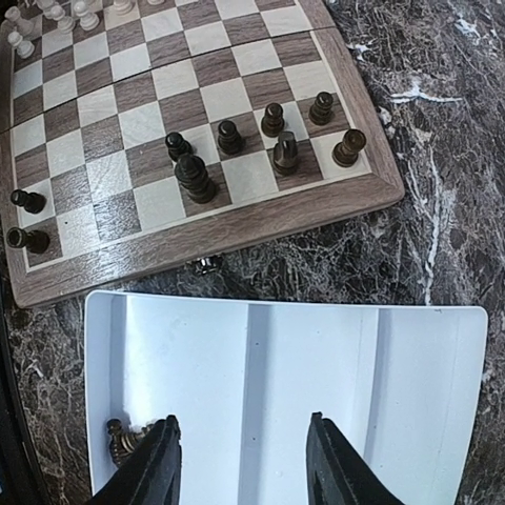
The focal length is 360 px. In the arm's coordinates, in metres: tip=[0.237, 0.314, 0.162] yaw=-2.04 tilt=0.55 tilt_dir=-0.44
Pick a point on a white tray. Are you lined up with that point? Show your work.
White tray: pixel (244, 370)
Spot straight below the gripper: (248, 352)
Offset right in the picture: about -0.002 m
Offset up in the picture: about -0.013 m
Picture right, in the arm's axes = (cos(yaw), sin(yaw)) = (cos(-2.04), sin(-2.04)) = (-0.452, -0.892)
Picture up, in the arm's axes = (-sin(yaw), cos(yaw)) = (0.892, -0.452)
Move = offset right * picture right + offset up * picture up = -0.002 * (-0.452, -0.892) + (-0.013) * (0.892, -0.452) = (-0.011, 0.008) m
New position = tip + move = (0.237, 0.314) + (-0.011, 0.008) = (0.226, 0.322) m
Length of the move = sqrt((-0.011)^2 + 0.008^2) = 0.014 m
Lined up (within 0.02 m)? 0.014 < 0.02, so yes
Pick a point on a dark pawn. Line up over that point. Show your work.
Dark pawn: pixel (344, 153)
Spot straight below the gripper: (248, 352)
Offset right in the picture: about 0.061 m
Offset up in the picture: about 0.126 m
Picture right, in the arm's axes = (cos(yaw), sin(yaw)) = (cos(-2.04), sin(-2.04)) = (-0.452, -0.892)
Picture up, in the arm's axes = (-sin(yaw), cos(yaw)) = (0.892, -0.452)
Move = offset right * picture right + offset up * picture up = 0.061 * (-0.452, -0.892) + 0.126 * (0.892, -0.452) = (0.085, -0.111) m
New position = tip + move = (0.237, 0.314) + (0.085, -0.111) = (0.322, 0.203) m
Length of the move = sqrt(0.085^2 + (-0.111)^2) = 0.140 m
Lined up to begin with (within 0.02 m)? 0.140 >= 0.02, so no
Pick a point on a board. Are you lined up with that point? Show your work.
Board: pixel (87, 109)
Spot straight below the gripper: (248, 352)
Offset right in the picture: about -0.118 m
Offset up in the picture: about 0.172 m
Picture right, in the arm's axes = (cos(yaw), sin(yaw)) = (cos(-2.04), sin(-2.04)) = (-0.452, -0.892)
Picture up, in the arm's axes = (-sin(yaw), cos(yaw)) = (0.892, -0.452)
Move = offset right * picture right + offset up * picture up = -0.118 * (-0.452, -0.892) + 0.172 * (0.892, -0.452) = (0.207, 0.028) m
New position = tip + move = (0.237, 0.314) + (0.207, 0.028) = (0.444, 0.342) m
Length of the move = sqrt(0.207^2 + 0.028^2) = 0.209 m
Lined up (within 0.02 m)? 0.209 >= 0.02, so no
